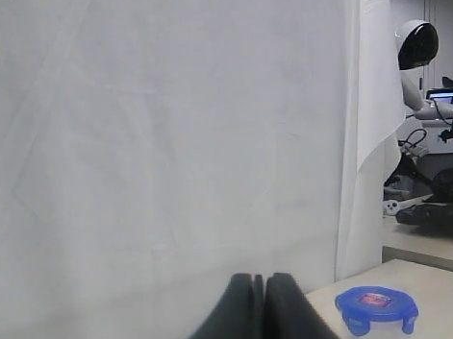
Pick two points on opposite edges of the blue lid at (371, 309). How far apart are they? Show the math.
Actual span ≈ 8.2 cm
Endpoints: (341, 311), (417, 308)
Span in pixels = √((417 − 341)² + (311 − 308)²) = 76 px
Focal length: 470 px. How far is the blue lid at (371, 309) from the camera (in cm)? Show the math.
Depth = focal length × actual span ÷ span in pixels = 470 × 8.2 ÷ 76 = 50.7 cm
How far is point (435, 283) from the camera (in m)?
1.036
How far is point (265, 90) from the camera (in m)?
0.860
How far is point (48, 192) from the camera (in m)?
0.658
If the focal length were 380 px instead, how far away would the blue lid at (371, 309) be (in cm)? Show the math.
Depth = focal length × actual span ÷ span in pixels = 380 × 8.2 ÷ 76 = 41.0 cm
